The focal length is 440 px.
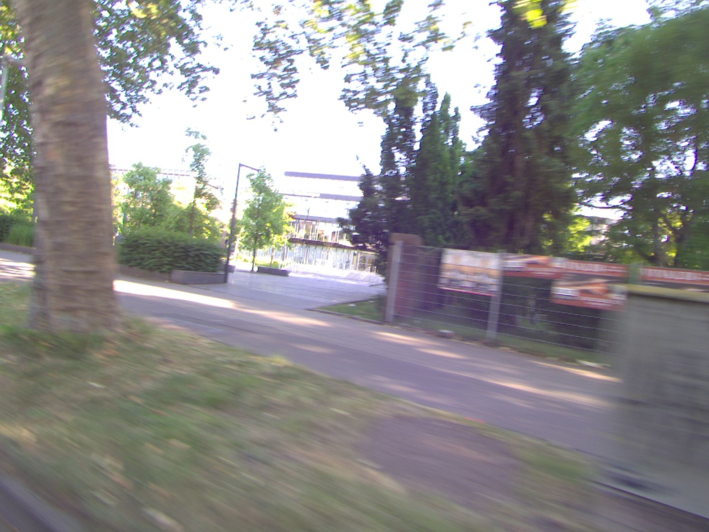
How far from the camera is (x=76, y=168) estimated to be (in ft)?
15.2

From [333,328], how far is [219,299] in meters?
4.39

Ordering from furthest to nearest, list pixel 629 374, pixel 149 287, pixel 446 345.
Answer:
pixel 149 287 > pixel 446 345 > pixel 629 374

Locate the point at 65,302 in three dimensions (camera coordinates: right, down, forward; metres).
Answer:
(-2.93, 0.36, 4.61)

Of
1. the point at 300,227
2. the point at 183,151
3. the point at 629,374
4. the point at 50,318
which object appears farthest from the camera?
the point at 300,227

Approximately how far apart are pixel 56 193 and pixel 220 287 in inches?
465

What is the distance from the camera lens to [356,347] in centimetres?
735

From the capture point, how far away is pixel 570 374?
23.0 ft

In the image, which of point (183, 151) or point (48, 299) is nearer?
point (48, 299)

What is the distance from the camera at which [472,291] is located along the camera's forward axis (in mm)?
9362

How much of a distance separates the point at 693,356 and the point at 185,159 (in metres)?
27.0

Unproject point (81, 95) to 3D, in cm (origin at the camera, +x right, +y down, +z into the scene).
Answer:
(-276, -166, 465)

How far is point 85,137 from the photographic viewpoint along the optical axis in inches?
185

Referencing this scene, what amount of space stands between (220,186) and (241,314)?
1835cm

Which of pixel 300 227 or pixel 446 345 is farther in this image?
pixel 300 227

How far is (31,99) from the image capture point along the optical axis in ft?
15.0

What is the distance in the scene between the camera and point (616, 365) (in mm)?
2516

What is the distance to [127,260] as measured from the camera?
53.8ft

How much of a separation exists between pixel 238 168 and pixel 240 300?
713cm

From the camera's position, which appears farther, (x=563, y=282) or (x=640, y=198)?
(x=640, y=198)

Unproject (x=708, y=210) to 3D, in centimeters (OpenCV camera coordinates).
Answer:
(793, -119, 940)

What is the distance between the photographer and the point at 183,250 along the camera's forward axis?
15464 mm

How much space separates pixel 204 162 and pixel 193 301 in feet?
57.5
